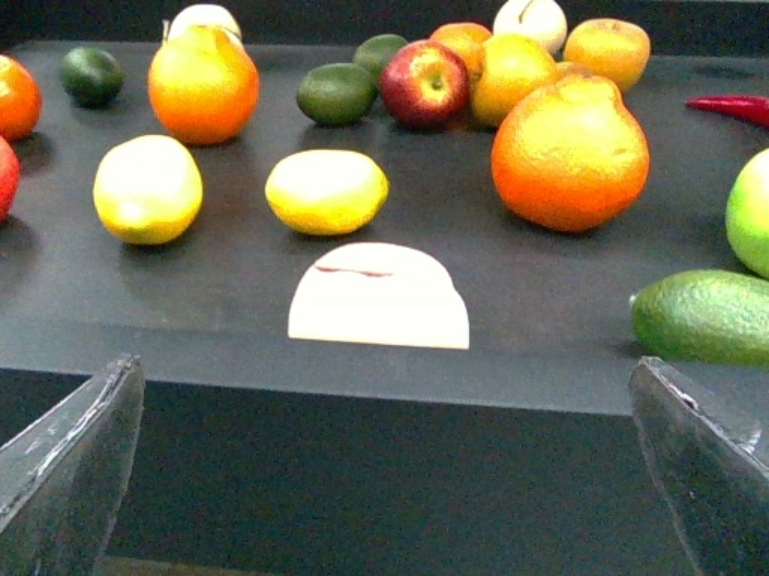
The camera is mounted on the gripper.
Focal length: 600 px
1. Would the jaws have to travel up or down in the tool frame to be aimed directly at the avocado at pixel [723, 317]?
down
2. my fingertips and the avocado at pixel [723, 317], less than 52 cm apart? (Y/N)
Y
